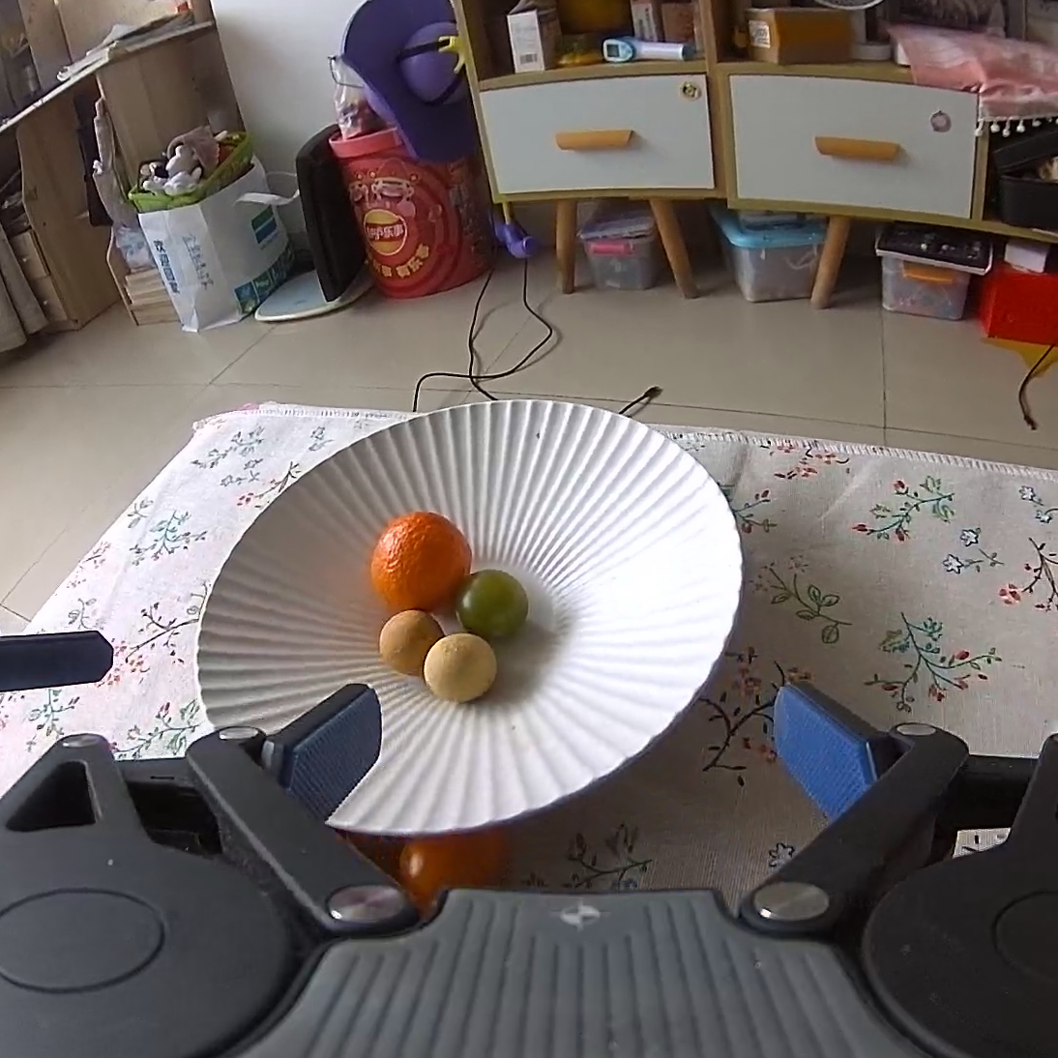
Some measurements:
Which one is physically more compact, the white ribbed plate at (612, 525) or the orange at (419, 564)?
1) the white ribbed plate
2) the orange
2)
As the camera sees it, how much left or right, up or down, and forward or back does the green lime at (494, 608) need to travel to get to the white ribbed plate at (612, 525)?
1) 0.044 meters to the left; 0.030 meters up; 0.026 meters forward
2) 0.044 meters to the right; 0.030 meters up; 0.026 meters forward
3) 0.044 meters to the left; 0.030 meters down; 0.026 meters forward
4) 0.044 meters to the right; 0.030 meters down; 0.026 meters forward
2)
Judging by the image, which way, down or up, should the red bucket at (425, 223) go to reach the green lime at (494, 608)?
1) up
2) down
2)
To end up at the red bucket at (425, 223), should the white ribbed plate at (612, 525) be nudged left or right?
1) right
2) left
2)
